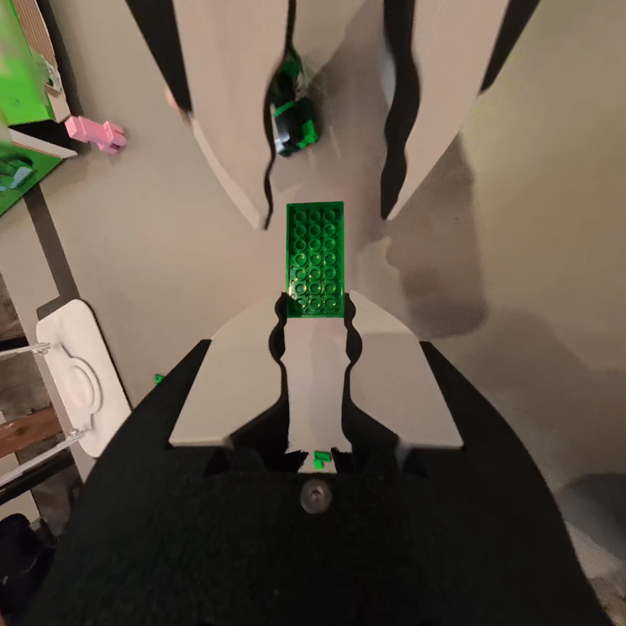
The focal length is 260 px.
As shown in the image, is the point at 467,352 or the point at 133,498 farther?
the point at 467,352

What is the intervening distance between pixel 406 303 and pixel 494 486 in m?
0.147

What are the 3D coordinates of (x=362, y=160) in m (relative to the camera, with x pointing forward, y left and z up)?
(0.185, -0.035, 0.107)

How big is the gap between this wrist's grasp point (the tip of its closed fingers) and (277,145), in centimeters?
12.9

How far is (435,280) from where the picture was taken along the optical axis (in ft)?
0.595

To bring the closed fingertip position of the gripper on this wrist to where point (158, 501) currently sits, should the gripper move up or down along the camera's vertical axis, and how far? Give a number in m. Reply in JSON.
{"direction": "down", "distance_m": 0.046}

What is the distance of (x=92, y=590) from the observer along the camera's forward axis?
0.039 m

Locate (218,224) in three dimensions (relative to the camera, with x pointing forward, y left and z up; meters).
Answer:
(0.243, 0.088, 0.082)

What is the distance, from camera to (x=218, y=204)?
0.784 ft

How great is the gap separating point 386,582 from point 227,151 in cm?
11.4

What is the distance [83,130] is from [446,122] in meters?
0.314

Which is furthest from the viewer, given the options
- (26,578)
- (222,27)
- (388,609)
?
(26,578)

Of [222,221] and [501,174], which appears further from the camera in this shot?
[222,221]

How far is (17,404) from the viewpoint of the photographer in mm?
2308

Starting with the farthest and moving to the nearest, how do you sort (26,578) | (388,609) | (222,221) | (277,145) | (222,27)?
(26,578), (222,221), (277,145), (222,27), (388,609)

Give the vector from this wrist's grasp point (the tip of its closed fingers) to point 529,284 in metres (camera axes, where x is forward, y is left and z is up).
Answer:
(0.017, -0.132, 0.008)

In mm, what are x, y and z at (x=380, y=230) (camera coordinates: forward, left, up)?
(189, -48, 59)

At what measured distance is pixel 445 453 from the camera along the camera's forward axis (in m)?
0.061

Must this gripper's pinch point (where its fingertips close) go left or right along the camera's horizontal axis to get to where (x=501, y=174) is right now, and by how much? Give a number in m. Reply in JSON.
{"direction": "right", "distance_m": 0.112}

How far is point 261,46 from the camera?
0.225 ft

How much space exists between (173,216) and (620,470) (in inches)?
15.46

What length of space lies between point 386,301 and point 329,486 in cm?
16.1

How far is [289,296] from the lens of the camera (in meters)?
0.144

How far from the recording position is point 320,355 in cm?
22.8

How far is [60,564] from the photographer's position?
0.044m

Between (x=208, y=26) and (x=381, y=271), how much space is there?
15.6 centimetres
